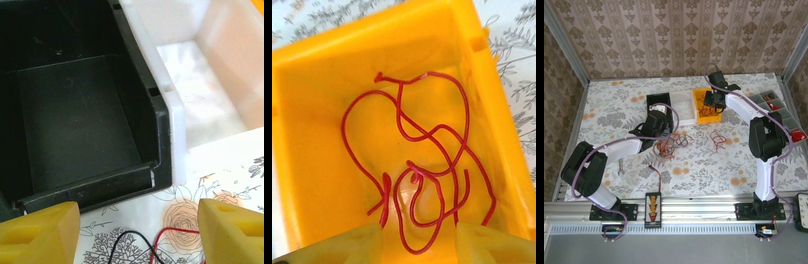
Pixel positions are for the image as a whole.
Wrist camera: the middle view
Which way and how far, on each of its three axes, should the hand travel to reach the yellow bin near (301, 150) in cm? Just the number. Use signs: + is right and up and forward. [-6.6, 1.3, 4.9]
